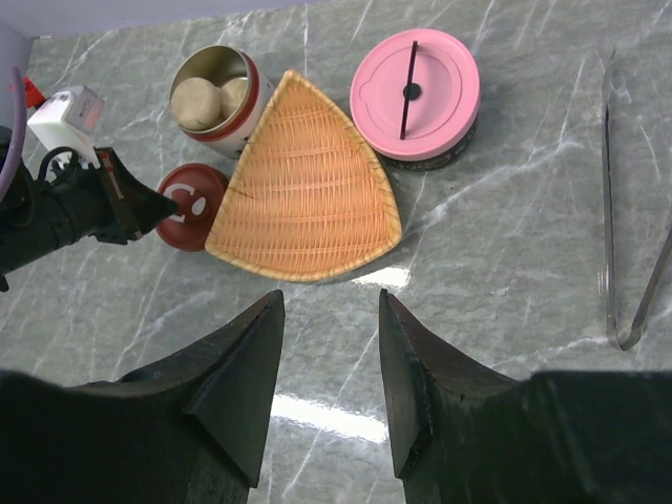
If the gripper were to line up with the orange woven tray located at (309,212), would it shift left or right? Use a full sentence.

In the photo, the orange woven tray located at (309,212) is found to the left of the gripper.

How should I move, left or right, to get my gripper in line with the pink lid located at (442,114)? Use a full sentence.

To bring the tool in line with the pink lid located at (442,114), nudge it right.

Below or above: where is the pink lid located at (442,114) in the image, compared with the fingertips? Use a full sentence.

The pink lid located at (442,114) appears above the fingertips in the image.

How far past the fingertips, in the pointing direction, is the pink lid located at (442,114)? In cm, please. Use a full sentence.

Ignoring sideways offset, the pink lid located at (442,114) is ahead of the fingertips along the approach axis by 25.6 centimeters.

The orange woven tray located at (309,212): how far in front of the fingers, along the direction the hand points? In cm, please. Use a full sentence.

Depth-wise, along the approach, the orange woven tray located at (309,212) lies in front of the fingers by 26.1 centimeters.

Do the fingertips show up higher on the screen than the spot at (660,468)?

Yes.

